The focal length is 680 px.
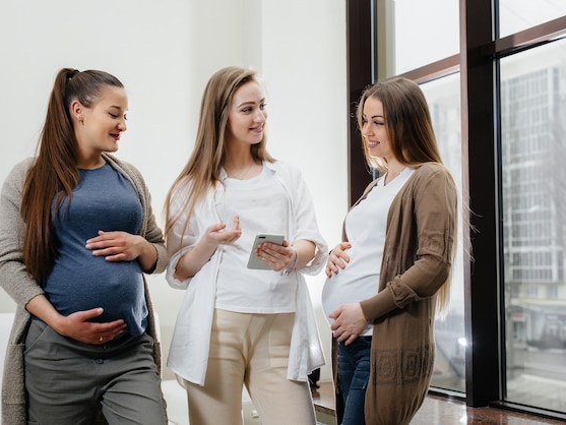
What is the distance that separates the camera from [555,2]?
3.05m

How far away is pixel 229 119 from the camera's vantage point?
200 cm

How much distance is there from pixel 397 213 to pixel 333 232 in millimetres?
2291

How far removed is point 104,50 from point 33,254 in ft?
7.52

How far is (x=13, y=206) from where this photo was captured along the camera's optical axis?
174 cm

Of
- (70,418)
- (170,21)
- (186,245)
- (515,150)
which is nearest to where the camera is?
(70,418)

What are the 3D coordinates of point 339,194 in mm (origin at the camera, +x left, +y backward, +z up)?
(-348, -4149, 109)

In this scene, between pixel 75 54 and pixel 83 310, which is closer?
pixel 83 310

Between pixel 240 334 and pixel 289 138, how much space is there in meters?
2.34

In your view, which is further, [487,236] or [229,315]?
[487,236]

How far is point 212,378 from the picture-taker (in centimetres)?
185

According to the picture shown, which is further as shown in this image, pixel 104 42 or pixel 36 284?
pixel 104 42

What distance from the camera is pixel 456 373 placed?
347 cm

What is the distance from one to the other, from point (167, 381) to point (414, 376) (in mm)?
1844

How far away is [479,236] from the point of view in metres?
3.20

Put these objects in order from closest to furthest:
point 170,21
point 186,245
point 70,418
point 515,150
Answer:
point 70,418, point 186,245, point 515,150, point 170,21

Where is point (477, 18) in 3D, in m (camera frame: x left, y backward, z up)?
(-0.94, -3.28, 0.93)

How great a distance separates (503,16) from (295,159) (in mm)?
1405

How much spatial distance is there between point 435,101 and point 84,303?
2536 millimetres

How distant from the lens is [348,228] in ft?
6.83

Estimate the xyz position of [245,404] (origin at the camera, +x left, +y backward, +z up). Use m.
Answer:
(0.17, -3.10, -0.88)

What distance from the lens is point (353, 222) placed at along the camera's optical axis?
2038 millimetres

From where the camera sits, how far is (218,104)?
6.54 feet
